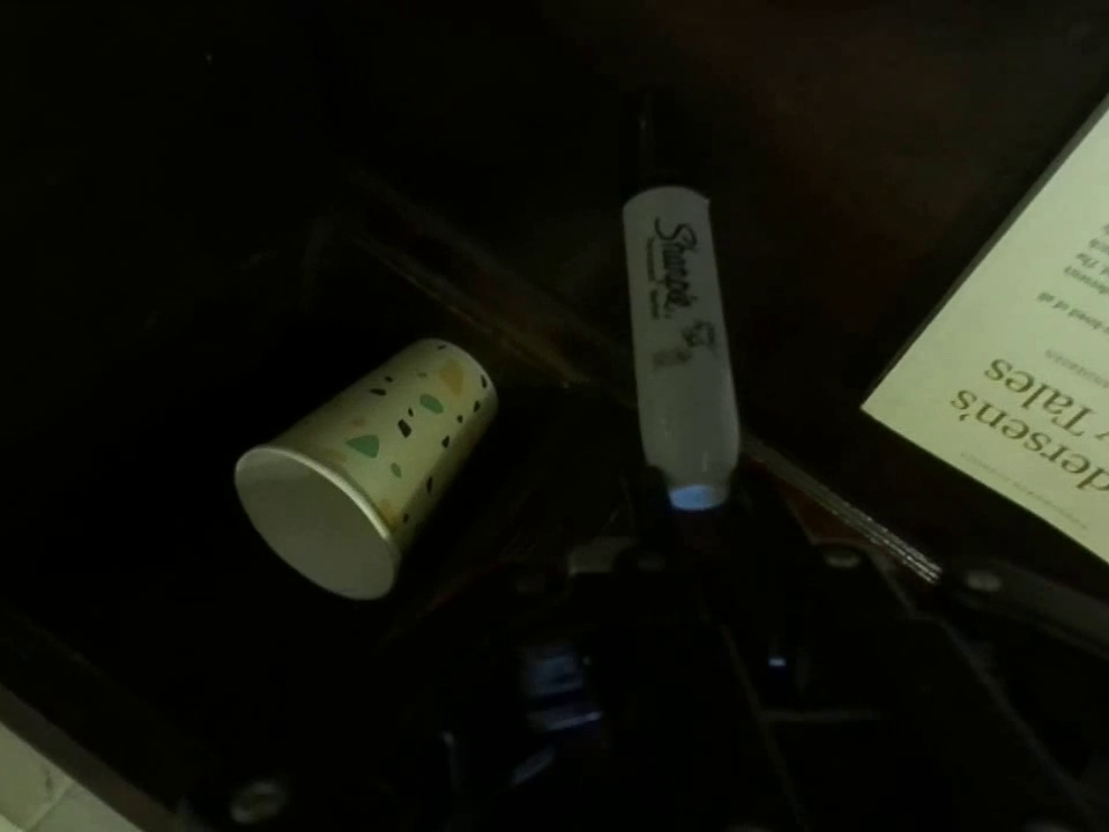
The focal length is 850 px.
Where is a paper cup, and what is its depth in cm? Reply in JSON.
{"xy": [372, 462], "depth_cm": 35.3}
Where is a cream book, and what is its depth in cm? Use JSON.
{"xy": [1088, 348], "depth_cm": 26.9}
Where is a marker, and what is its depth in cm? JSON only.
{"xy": [679, 348], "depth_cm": 17.2}
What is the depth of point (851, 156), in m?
0.285
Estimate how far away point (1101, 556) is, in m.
0.314
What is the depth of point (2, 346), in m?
0.283
